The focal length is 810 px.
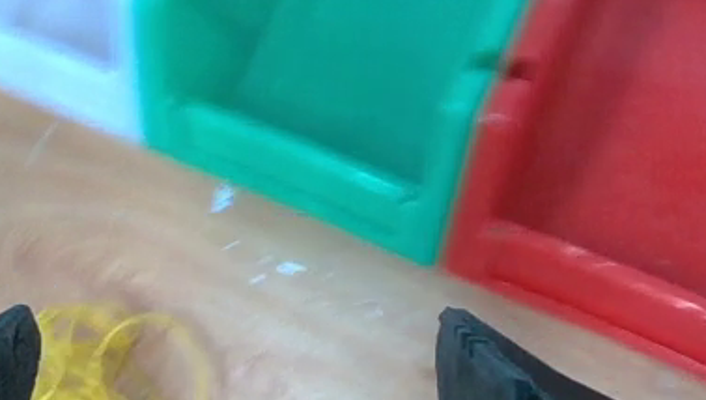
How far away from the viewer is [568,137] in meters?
0.304

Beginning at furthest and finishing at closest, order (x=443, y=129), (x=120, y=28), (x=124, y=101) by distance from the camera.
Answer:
1. (x=124, y=101)
2. (x=120, y=28)
3. (x=443, y=129)

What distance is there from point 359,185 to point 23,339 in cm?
15.5

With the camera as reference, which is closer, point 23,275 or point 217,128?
point 217,128

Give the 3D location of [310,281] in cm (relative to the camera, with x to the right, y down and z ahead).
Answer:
(-1.7, 3.2, 31.3)

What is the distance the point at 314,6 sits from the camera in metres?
0.337

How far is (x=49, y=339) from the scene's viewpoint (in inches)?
11.22

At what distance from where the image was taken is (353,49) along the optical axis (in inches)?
13.00

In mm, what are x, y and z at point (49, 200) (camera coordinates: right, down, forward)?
(-135, 0, 345)

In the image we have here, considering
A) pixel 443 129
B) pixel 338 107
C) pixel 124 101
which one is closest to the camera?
pixel 443 129

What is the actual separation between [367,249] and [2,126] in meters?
0.182

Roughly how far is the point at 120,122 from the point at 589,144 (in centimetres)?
17.6

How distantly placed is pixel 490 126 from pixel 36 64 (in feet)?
0.612

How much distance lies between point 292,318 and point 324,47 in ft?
0.365

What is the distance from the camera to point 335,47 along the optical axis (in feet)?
1.088

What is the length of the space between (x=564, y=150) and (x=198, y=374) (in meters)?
0.164

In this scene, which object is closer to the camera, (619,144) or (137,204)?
(619,144)

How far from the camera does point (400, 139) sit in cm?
31.7

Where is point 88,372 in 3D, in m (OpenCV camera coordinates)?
(-0.096, 0.063, 0.283)

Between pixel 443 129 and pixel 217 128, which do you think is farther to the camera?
pixel 217 128

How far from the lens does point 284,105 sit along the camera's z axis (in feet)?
1.083

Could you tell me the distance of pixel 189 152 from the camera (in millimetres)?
298

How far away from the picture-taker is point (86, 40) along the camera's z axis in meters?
0.358
